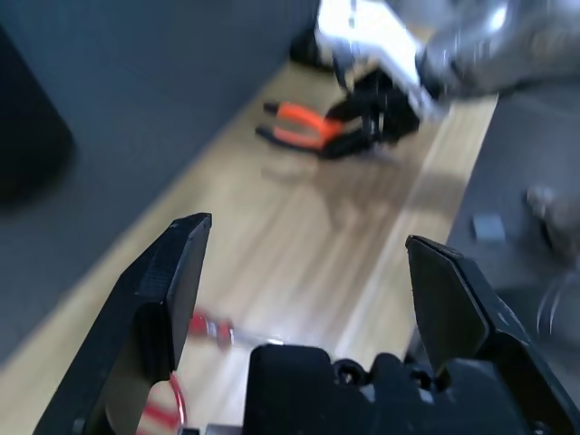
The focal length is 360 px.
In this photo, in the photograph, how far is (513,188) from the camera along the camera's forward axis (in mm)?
1011

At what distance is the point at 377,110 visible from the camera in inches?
12.85

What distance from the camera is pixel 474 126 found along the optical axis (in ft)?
1.356

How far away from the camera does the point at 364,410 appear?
5.8cm

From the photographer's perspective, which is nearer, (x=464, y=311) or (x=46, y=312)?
(x=464, y=311)

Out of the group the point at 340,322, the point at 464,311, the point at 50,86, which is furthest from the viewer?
the point at 340,322

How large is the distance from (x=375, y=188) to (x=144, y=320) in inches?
13.00

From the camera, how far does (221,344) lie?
1.014 ft

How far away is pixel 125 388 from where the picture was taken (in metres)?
0.071

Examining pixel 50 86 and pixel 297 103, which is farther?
pixel 297 103

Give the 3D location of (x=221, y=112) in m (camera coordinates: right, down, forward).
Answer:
(-0.079, -0.127, 0.424)

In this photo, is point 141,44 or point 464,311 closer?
point 464,311

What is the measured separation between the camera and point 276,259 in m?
0.348

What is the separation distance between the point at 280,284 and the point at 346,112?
0.583 ft

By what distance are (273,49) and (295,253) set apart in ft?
0.963

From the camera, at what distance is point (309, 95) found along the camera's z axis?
1.551 ft

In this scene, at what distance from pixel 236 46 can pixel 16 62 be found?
238mm

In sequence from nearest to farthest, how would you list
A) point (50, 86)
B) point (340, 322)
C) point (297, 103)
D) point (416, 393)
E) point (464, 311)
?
point (416, 393) → point (464, 311) → point (50, 86) → point (340, 322) → point (297, 103)

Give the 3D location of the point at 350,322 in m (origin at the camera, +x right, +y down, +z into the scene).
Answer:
(0.054, 0.089, 0.308)

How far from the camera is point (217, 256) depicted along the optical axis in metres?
0.356

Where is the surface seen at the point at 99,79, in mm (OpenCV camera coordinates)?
(-145, -108, 272)

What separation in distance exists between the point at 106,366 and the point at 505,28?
0.300m
